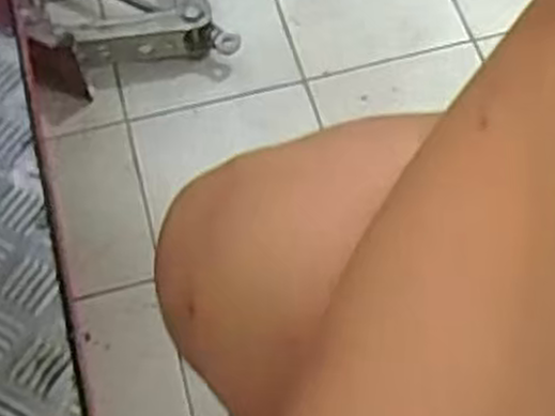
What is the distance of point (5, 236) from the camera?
0.647 meters

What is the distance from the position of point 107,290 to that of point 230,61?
290 mm

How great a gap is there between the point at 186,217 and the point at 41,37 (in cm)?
68.6

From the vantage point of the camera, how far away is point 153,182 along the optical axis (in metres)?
0.888

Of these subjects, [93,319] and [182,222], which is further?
[93,319]

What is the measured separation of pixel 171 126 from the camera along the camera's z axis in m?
0.915

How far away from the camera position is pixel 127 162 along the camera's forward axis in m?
0.900

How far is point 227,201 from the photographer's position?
0.879 feet

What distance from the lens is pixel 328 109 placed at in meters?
0.924

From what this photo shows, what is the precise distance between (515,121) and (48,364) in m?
0.480

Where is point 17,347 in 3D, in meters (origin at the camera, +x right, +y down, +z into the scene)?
(-0.180, 0.098, 0.603)

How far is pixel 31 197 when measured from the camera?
0.662m

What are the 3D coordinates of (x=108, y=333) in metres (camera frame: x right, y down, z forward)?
(-0.155, 0.116, 0.790)

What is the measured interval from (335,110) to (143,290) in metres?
0.285

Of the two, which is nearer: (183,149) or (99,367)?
(99,367)

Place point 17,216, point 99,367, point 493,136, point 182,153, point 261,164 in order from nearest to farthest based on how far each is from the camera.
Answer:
point 493,136 → point 261,164 → point 17,216 → point 99,367 → point 182,153

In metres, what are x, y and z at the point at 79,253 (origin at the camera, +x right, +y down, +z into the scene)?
(-0.189, 0.046, 0.838)

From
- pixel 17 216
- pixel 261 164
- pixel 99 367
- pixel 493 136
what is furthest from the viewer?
pixel 99 367

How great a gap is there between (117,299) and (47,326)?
8.04 inches

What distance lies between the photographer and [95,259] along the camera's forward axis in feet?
2.756

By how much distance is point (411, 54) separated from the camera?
3.119 feet

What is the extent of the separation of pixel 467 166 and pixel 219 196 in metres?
0.102
